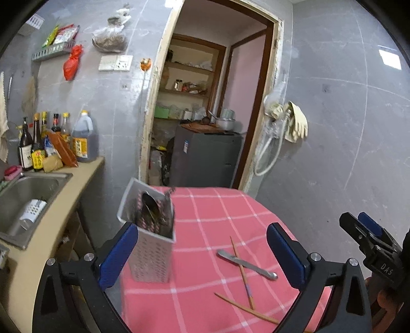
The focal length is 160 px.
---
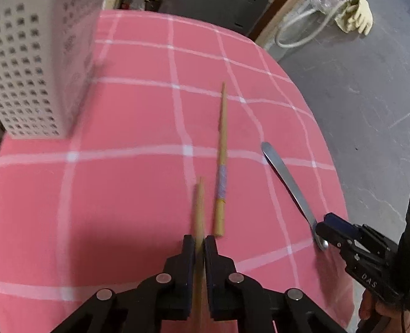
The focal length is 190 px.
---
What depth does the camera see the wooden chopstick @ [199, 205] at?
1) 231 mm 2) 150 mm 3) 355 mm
2
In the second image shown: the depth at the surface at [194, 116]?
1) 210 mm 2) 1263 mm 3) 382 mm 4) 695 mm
1
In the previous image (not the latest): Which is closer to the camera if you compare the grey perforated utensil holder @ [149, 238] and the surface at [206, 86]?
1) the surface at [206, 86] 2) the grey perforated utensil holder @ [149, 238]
2
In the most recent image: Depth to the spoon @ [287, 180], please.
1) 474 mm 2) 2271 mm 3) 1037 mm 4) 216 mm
4
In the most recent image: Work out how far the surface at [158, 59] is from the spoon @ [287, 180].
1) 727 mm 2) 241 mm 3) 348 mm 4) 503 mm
2
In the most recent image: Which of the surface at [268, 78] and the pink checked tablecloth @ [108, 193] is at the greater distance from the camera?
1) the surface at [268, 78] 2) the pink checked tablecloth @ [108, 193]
1
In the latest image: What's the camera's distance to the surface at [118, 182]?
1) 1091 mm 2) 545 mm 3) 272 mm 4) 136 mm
4
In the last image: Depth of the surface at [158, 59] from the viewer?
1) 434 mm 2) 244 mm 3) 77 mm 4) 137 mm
2
